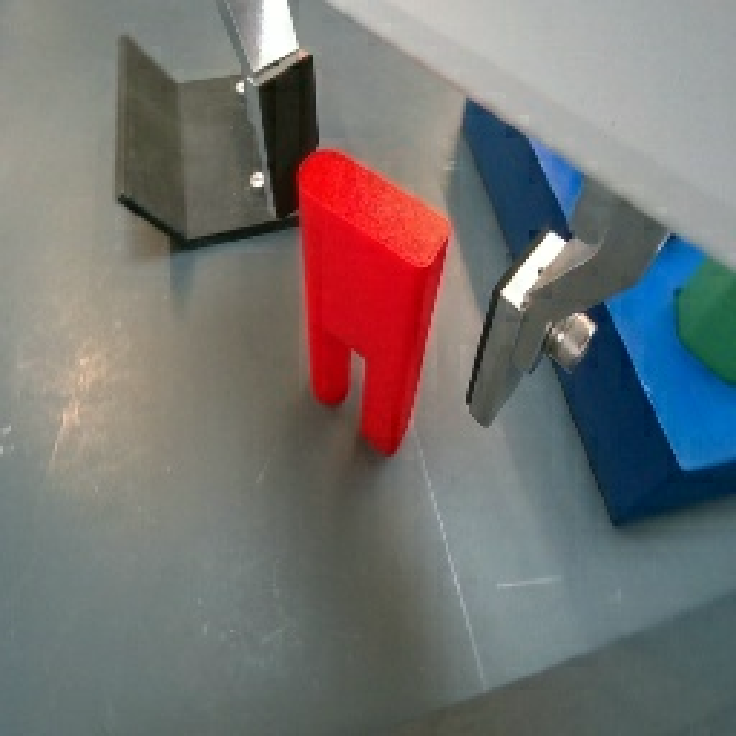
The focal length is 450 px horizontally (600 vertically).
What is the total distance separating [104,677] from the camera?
0.568 ft

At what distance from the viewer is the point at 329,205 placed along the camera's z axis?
143 millimetres

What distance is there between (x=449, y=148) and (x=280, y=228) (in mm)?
129

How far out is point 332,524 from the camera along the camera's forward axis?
201 millimetres

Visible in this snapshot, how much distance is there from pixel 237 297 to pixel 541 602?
0.19 meters

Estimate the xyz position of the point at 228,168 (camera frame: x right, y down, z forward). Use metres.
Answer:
(-0.084, -0.096, 0.285)

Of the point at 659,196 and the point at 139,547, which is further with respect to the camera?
the point at 139,547

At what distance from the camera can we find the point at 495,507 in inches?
8.19

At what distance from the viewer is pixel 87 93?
32.1 cm

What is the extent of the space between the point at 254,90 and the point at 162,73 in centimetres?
20.3

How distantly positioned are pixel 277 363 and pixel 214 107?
0.537ft

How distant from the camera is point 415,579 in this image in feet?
0.63

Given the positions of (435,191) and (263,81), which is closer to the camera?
(263,81)

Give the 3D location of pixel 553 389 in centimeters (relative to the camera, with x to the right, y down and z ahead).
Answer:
(10.2, 0.9, 23.5)

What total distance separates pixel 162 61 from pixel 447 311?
266 millimetres

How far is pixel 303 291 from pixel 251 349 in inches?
1.56

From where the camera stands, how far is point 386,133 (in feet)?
1.04

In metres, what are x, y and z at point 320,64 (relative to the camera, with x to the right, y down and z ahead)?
(-0.031, -0.178, 0.348)

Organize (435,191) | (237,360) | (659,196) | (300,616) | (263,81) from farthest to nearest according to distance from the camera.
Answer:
(435,191) > (237,360) > (300,616) > (263,81) > (659,196)

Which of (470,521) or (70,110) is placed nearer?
(470,521)

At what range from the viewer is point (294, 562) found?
19.4 cm

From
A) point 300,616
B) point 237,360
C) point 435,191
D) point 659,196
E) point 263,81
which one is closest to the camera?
point 659,196

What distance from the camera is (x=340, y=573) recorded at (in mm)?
193
